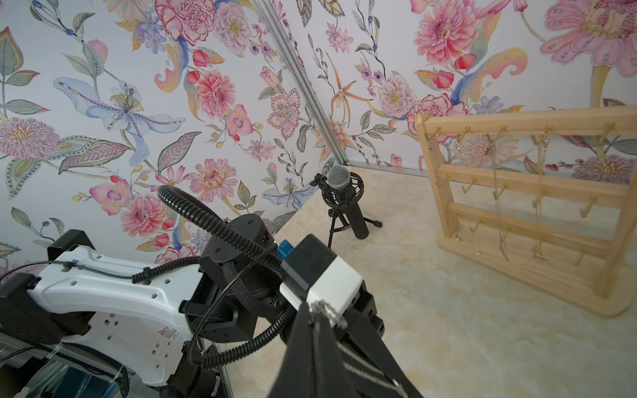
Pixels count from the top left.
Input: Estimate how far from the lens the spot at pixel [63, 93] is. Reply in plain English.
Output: From the lens, the spot at pixel [63, 93] is about 53.3 cm away.
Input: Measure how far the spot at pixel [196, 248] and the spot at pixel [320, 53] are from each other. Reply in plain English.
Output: The spot at pixel [196, 248] and the spot at pixel [320, 53] are 72.5 cm apart.
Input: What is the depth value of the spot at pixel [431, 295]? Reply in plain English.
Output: The z-distance from the camera to the spot at pixel [431, 295] is 42.9 cm.
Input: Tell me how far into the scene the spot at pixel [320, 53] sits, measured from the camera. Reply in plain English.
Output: The spot at pixel [320, 53] is at a depth of 70.6 cm.
